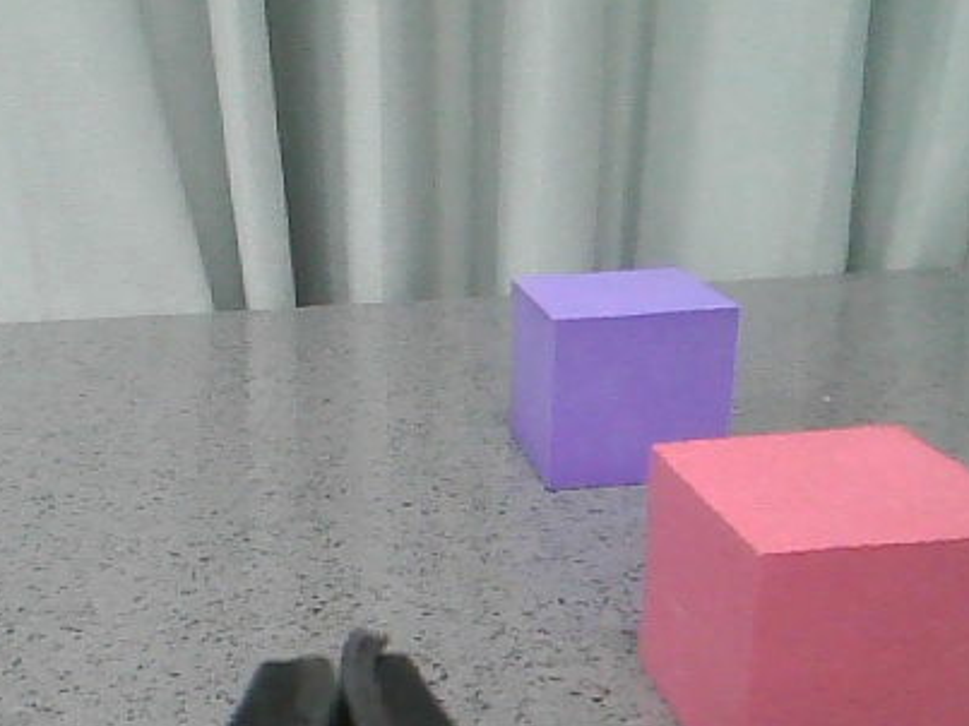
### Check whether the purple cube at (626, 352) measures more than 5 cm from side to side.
yes

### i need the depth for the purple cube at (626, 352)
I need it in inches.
Somewhere near 15 in.

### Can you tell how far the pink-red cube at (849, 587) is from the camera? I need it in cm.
I'd estimate 22 cm.

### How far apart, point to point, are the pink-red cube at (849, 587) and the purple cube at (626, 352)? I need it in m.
About 0.17 m apart.

